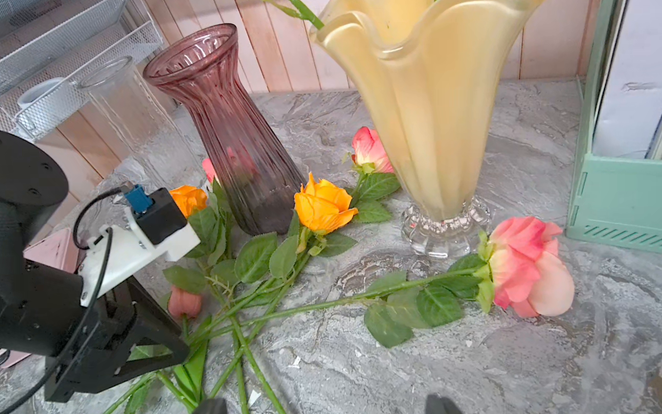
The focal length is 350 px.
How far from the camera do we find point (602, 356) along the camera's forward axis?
0.26 metres

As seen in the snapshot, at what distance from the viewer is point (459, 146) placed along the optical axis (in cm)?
26.5

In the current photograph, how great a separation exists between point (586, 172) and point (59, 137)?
88.8 centimetres

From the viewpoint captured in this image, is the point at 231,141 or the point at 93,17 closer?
the point at 231,141

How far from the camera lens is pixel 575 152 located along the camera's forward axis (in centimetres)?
39.7

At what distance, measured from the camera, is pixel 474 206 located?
1.162 feet

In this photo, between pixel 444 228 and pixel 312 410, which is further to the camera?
pixel 444 228

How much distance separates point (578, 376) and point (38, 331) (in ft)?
1.26

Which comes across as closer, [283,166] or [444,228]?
[444,228]

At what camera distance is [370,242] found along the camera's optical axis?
401 mm

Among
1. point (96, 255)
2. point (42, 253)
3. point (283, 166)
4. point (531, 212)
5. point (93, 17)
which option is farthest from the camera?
point (93, 17)

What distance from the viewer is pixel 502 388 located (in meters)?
0.27

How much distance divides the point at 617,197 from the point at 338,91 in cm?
47.8

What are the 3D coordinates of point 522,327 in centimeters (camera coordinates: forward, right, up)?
(29.2, 15.9, -9.4)

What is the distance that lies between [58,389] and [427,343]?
0.29 m

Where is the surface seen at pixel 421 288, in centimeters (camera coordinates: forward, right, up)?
(33.6, 8.6, -7.3)

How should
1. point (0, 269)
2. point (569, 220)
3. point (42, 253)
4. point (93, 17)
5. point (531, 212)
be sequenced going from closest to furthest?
point (0, 269) < point (569, 220) < point (531, 212) < point (42, 253) < point (93, 17)

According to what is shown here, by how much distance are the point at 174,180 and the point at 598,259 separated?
552 millimetres

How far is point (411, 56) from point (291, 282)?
266 millimetres

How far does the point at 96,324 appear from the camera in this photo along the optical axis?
0.24 meters

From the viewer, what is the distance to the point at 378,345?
31.9cm

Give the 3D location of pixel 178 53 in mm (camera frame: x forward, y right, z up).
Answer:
(366, -158, 148)

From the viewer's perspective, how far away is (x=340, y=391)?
30.2 centimetres
